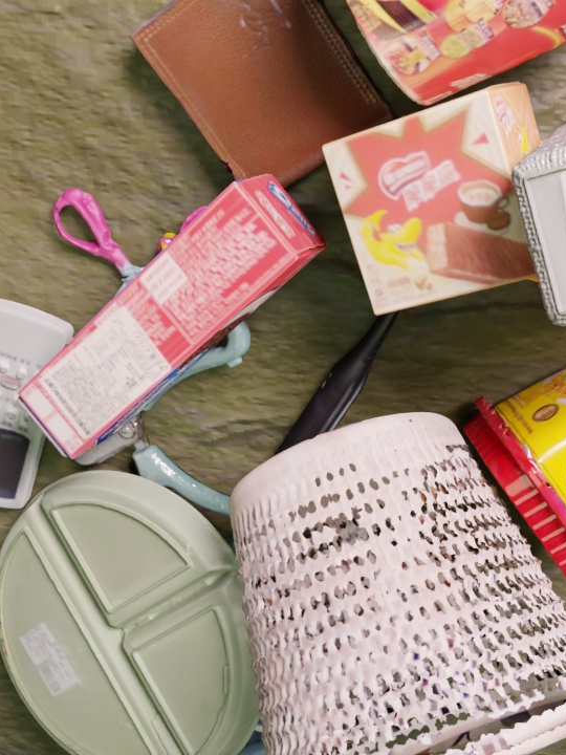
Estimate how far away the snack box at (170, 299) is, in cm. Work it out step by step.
Opposite edges: (39, 426), (293, 202)
Actual size: about 20.2 cm
Apparent size = sqrt((293 - 39)^2 + (426 - 202)^2) = 339 px
Focal length: about 960 px
Depth = focal length * actual size / apparent size = 960 * 20.2 / 339 = 57.2 cm
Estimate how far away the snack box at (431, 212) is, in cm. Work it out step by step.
Opposite edges: (336, 196), (540, 140)
Actual size: about 11.2 cm
Apparent size = sqrt((540 - 336)^2 + (196 - 140)^2) = 212 px
Depth = focal length * actual size / apparent size = 960 * 11.2 / 212 = 50.7 cm
